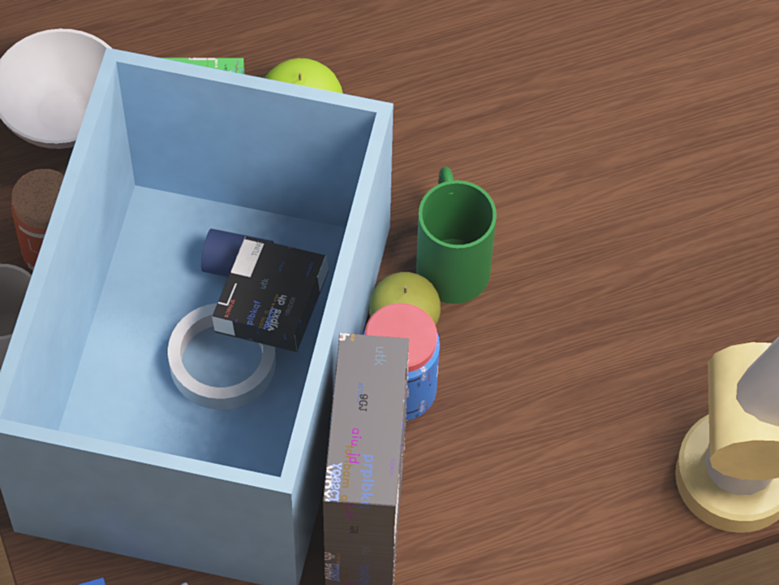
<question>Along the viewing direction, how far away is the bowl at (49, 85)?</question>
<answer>approximately 2.45 m</answer>
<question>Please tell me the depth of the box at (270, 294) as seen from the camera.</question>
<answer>approximately 2.26 m</answer>
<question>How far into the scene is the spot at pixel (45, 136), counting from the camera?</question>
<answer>approximately 2.42 m</answer>
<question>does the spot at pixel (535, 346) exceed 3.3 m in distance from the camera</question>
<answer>no</answer>
